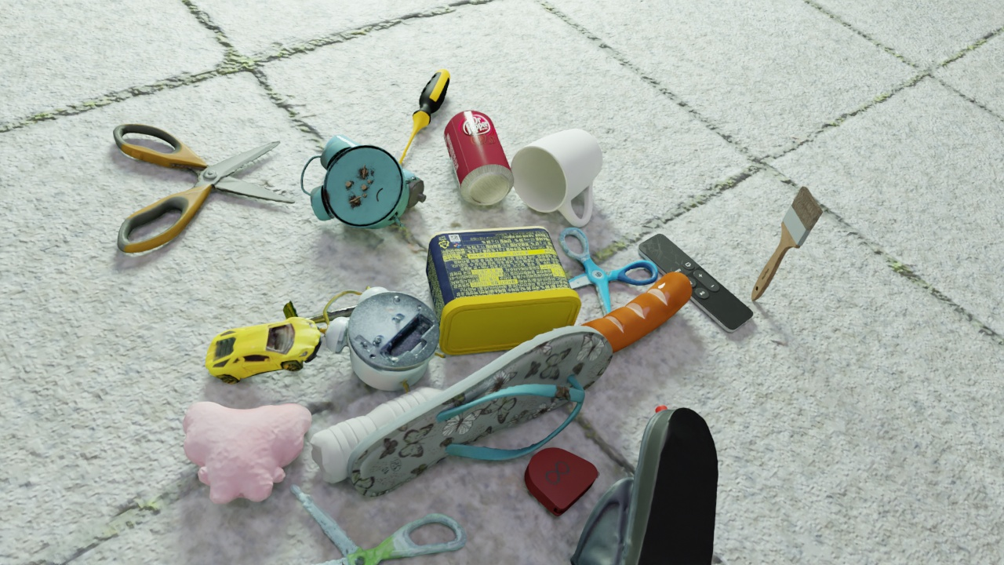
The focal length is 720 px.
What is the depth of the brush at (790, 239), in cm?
77.2
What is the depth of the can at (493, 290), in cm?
72.0
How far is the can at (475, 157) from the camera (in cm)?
85.0
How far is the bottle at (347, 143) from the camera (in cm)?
82.0
